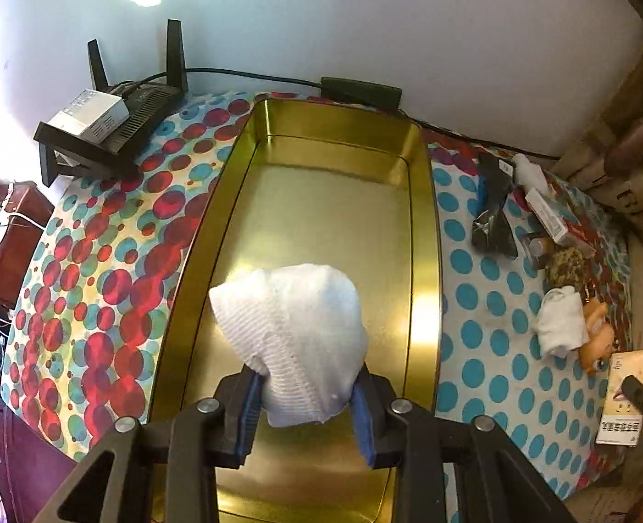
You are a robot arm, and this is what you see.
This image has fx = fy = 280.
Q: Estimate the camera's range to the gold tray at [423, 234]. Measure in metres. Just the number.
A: 0.203
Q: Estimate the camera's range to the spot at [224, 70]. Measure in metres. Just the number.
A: 0.287
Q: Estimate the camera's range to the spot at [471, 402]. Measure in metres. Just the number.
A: 0.181
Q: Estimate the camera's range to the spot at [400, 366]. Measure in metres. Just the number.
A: 0.187
